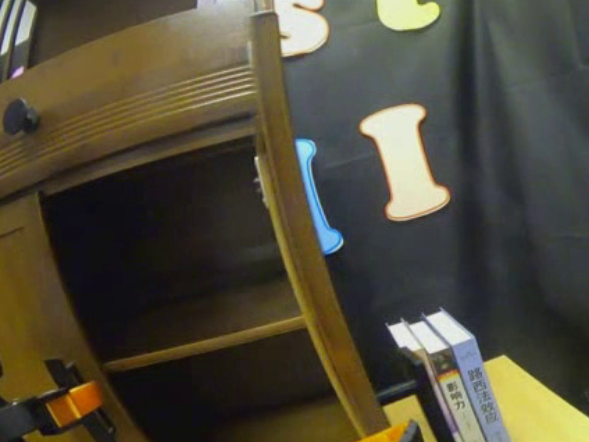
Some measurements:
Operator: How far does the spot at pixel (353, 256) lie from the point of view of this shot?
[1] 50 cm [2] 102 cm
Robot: 2
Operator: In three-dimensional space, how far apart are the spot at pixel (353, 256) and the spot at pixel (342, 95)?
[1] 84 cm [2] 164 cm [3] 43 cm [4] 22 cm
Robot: 3
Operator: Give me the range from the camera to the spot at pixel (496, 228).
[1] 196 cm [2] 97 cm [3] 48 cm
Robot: 2
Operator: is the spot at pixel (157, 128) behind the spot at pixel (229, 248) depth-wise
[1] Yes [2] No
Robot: 2
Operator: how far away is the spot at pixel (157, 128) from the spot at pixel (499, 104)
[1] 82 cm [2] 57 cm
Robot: 1
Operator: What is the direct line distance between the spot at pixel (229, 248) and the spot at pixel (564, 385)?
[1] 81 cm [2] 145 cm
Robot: 1
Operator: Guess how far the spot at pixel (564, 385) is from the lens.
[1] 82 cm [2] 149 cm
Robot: 1
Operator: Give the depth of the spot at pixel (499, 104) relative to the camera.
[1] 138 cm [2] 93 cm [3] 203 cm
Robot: 2
